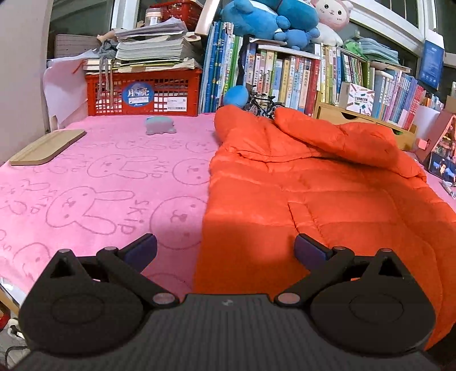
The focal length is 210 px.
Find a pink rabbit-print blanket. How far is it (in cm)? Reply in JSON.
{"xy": [99, 185], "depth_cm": 23.1}
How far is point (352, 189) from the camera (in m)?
0.23
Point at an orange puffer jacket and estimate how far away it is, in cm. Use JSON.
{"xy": [285, 200], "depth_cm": 20.4}
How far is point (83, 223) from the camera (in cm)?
17.1
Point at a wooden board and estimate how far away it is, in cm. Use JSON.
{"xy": [48, 145], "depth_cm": 31.3}
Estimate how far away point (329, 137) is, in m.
0.26
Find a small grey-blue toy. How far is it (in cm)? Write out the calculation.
Position in the image: (159, 125)
Edges: (145, 126), (174, 123)
Size in pixels = √((174 − 145)² + (126 − 123)²) = 29 px
True size ≈ 6.3 cm
Depth = focal length × true size / size in pixels = 210 × 6.3 / 29 = 45.6 cm
